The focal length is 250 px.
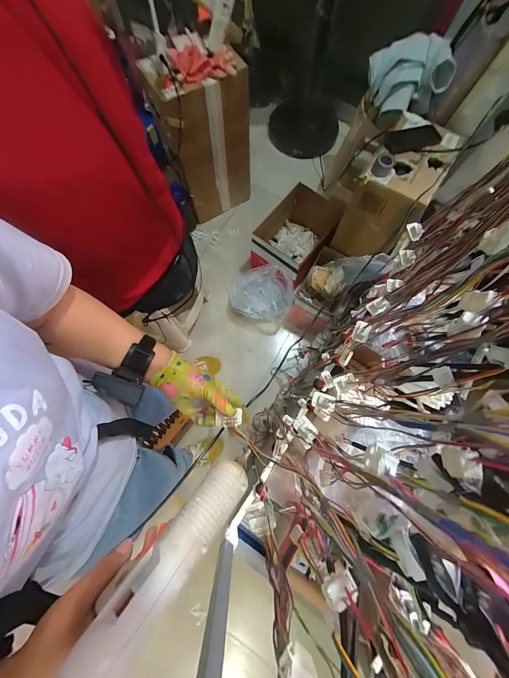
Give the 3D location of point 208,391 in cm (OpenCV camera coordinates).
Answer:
(-7.0, 7.9, 38.2)

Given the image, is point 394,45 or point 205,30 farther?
point 394,45

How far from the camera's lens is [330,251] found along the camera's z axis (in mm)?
1090

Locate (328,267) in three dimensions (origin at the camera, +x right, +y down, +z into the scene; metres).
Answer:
(0.308, -0.300, 1.053)

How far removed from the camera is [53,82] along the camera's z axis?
32.9cm

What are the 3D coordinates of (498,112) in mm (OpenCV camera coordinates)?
(701, -649, 726)

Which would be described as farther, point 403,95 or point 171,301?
point 403,95

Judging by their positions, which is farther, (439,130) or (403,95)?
(403,95)

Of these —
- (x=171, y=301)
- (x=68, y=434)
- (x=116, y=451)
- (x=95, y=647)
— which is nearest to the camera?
(x=95, y=647)

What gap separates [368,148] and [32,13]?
141.8 centimetres

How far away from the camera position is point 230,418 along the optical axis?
391 millimetres

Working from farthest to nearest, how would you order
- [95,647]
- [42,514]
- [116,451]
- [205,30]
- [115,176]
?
[205,30], [115,176], [116,451], [42,514], [95,647]

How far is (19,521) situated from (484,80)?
1523mm

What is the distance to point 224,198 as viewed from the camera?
1289mm

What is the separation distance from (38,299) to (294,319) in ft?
3.31

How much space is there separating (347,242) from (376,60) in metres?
0.96

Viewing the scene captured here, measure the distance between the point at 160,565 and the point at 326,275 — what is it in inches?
40.16

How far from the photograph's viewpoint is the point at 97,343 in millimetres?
341

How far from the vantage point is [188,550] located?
0.20 meters

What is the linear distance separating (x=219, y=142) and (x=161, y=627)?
1853mm

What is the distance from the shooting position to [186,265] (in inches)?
29.50

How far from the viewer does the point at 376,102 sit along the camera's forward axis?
1079 mm

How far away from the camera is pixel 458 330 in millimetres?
242
